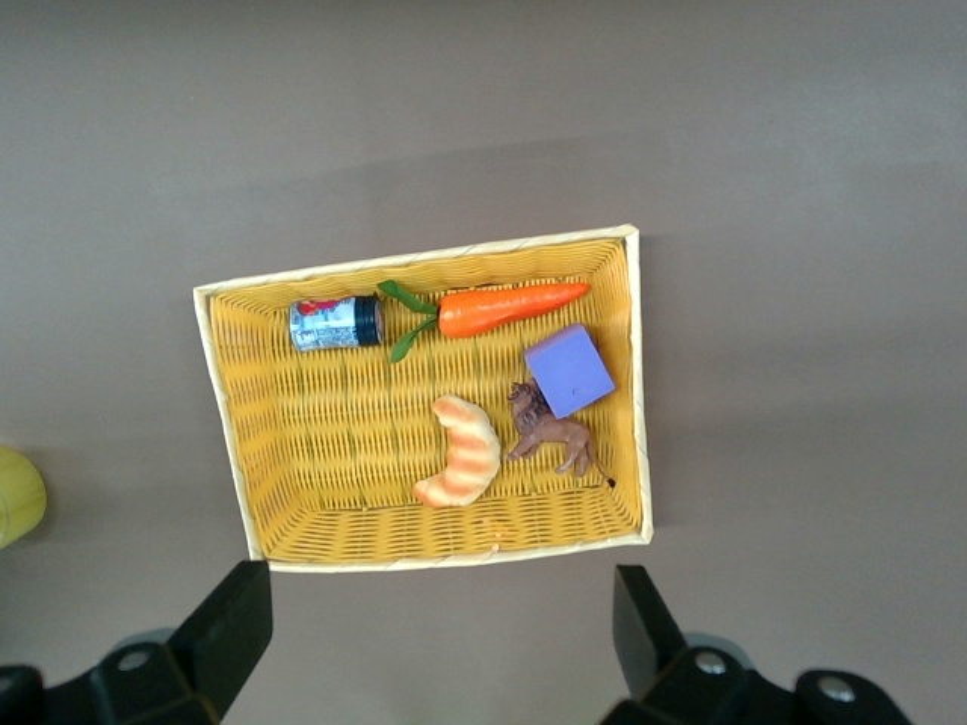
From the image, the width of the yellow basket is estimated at 384 millimeters.
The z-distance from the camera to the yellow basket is 598 millimeters.
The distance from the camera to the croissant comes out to 563 millimeters.
